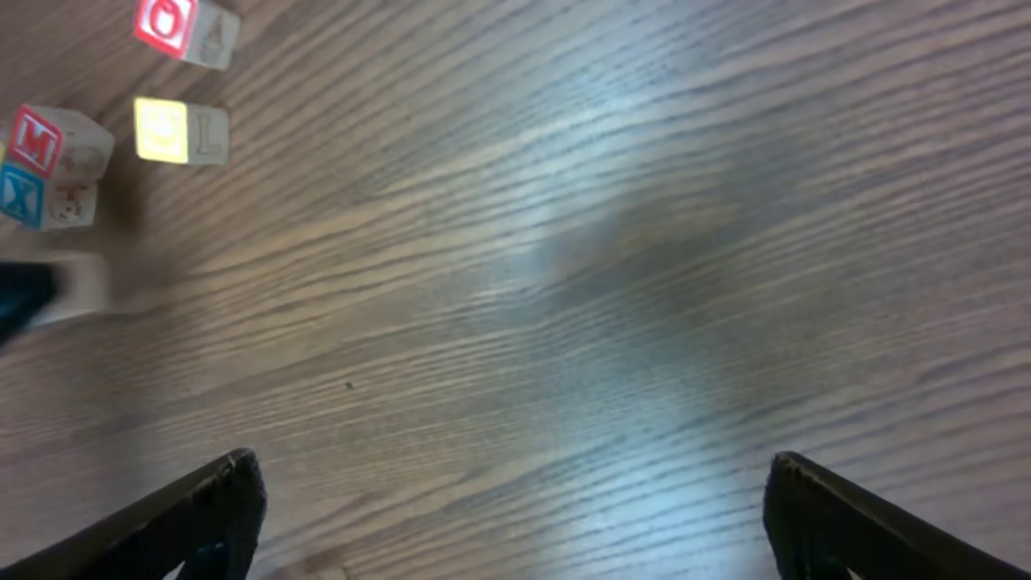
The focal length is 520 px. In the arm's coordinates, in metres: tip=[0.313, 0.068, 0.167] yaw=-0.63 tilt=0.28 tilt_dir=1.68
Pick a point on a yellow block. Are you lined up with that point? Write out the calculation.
Yellow block: at (163, 126)
Where the gripper would land: (579, 281)
Gap right in the image ~ -0.209 m
Gap up in the image ~ 0.074 m
Image right, in the arm's axes = (cos(yaw), sin(yaw)) = (cos(-0.63), sin(-0.63)) = (0.808, -0.589)
Image up, in the arm's axes = (-sin(yaw), cos(yaw)) = (0.589, 0.808)
Move = gap right * image right + gap up * image up = -0.209 * (0.808, -0.589) + 0.074 * (0.589, 0.808) = (-0.125, 0.183) m
Target = tip + move = (0.313, 0.068) + (-0.125, 0.183) = (0.188, 0.251) m
Length of the move = sqrt((-0.125)**2 + 0.183**2) = 0.222 m
Lined up (within 0.02 m)? 0.222 >= 0.02, so no
